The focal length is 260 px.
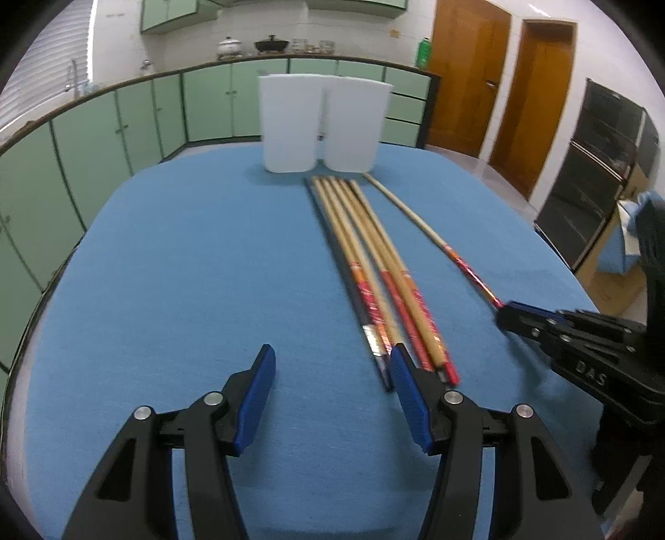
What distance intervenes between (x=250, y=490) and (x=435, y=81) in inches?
91.00

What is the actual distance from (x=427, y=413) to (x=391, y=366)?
0.153ft

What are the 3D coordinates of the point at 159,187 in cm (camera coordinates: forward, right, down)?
(25.6, -22.1, -12.2)

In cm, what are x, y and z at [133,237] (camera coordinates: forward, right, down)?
(18.9, -19.2, -4.4)

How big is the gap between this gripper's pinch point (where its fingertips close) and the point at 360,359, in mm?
19

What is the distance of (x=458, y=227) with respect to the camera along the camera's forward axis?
0.796ft

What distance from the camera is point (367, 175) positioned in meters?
0.293

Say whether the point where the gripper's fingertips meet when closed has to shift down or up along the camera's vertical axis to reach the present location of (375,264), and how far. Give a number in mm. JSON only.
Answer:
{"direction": "up", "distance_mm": 48}

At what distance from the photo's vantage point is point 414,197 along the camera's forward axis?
0.897 ft

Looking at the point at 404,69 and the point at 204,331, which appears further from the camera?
the point at 404,69

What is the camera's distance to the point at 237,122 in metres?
1.715

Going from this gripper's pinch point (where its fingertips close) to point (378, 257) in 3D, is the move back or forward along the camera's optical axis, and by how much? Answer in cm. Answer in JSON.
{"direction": "forward", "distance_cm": 5.8}

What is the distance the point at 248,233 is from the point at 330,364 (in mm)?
128

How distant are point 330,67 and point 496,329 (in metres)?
2.067

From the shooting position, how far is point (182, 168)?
29.6 centimetres

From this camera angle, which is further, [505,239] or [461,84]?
[461,84]

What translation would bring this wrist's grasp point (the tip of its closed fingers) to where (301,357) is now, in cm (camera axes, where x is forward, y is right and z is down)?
(0.5, -1.6, 0.6)

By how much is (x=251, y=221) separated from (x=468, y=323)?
0.638 ft

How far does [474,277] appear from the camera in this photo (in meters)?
0.186

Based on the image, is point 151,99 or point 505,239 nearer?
point 505,239

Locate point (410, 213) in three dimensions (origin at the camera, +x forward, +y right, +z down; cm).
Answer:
(24.0, 7.8, -6.9)

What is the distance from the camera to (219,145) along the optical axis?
1.797 meters

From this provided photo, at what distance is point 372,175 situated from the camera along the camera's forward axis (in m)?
0.302

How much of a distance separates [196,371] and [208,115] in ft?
7.585

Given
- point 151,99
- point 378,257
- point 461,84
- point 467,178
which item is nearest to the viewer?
point 378,257

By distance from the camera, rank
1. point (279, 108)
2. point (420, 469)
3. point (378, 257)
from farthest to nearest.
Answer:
point (279, 108)
point (378, 257)
point (420, 469)

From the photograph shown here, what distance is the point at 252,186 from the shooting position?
10.11 inches
